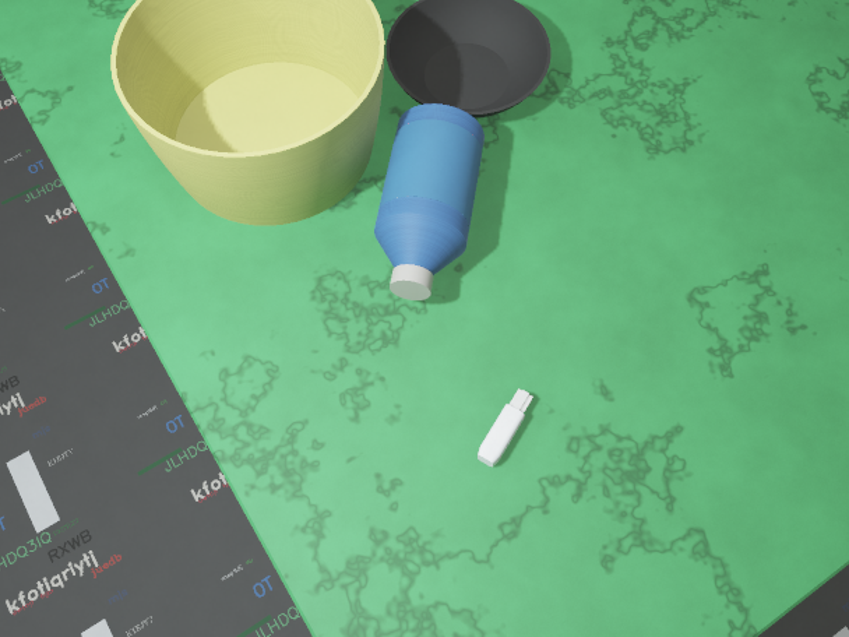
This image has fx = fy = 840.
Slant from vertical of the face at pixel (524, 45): 42 degrees
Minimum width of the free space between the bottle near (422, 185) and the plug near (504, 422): 9.1 centimetres
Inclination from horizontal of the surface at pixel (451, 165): 27 degrees
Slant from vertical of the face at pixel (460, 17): 43 degrees
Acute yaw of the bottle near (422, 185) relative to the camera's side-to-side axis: 81 degrees
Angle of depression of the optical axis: 65 degrees
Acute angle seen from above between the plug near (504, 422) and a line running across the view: 58 degrees
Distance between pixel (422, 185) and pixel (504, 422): 17.7 centimetres
